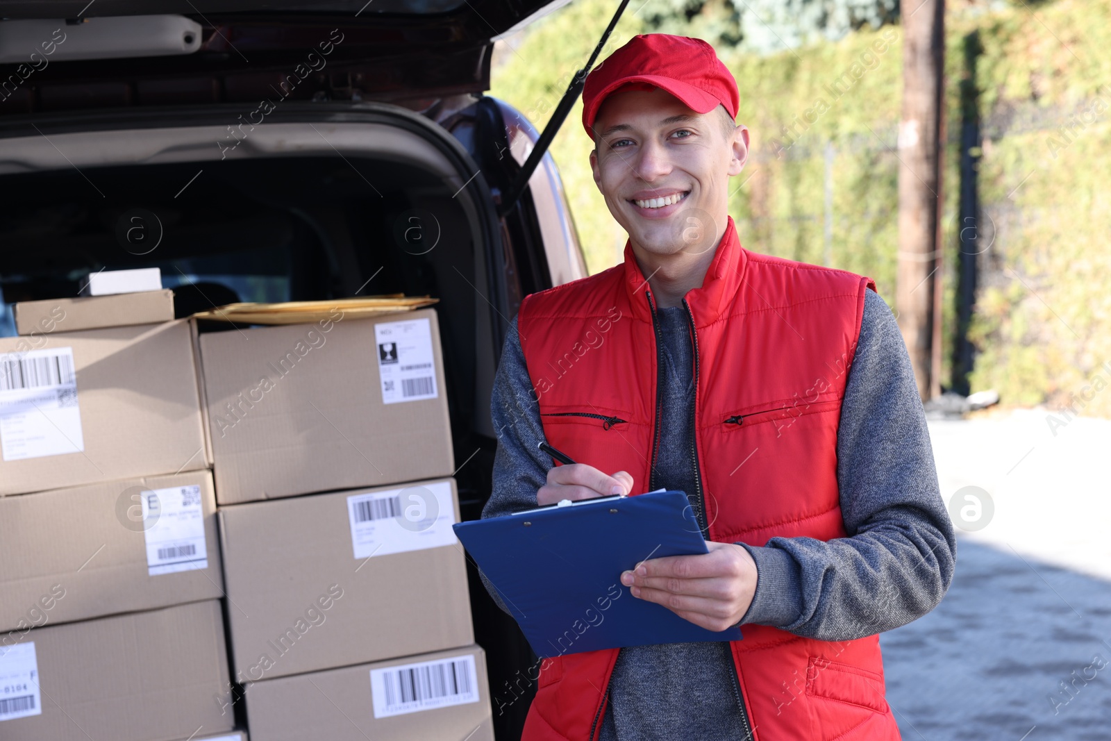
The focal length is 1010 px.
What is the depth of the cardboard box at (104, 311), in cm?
199.5
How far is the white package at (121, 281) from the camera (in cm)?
205.5
